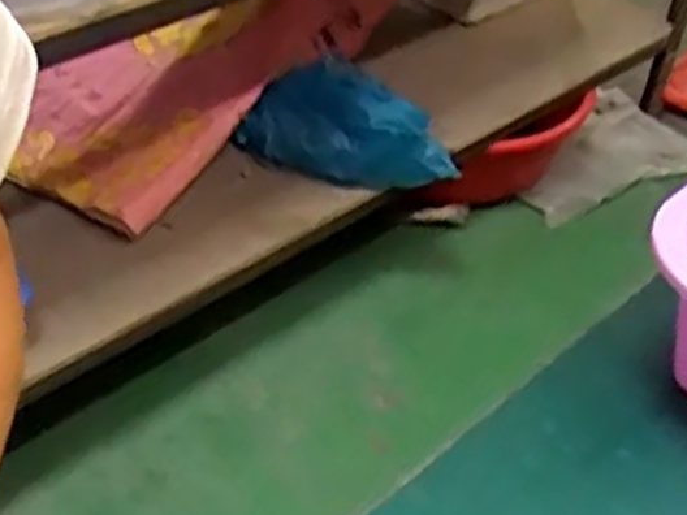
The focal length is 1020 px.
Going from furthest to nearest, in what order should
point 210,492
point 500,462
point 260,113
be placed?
1. point 260,113
2. point 210,492
3. point 500,462

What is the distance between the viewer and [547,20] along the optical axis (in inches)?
65.65

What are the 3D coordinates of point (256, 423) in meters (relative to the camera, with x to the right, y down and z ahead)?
(-0.110, 0.210, 1.293)

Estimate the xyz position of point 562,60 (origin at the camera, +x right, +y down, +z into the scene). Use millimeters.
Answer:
(344, -310, 1617)

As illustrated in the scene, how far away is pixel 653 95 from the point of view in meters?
1.800

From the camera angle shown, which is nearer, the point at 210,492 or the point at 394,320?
the point at 210,492

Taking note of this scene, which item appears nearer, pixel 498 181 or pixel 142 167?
pixel 142 167

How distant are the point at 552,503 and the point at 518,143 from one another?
3.758ft

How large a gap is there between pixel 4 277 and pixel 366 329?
1051 millimetres

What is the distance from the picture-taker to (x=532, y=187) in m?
1.591

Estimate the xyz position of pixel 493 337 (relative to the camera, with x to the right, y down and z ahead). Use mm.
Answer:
(216, 115, 1481)

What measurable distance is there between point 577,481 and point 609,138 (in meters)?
1.397

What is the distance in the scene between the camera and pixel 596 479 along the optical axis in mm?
401

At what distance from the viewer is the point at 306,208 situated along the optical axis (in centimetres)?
128.1

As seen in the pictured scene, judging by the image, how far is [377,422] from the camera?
1.303 meters

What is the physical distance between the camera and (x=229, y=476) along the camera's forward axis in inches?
49.08

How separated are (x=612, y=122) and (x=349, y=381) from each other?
28.53 inches

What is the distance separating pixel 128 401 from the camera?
4.180 feet

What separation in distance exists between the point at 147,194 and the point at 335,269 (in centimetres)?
30.9

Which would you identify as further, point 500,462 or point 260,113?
point 260,113

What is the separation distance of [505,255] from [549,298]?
93mm

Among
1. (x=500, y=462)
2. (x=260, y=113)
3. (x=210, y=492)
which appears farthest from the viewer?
(x=260, y=113)

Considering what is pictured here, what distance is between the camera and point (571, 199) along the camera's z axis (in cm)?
162.7
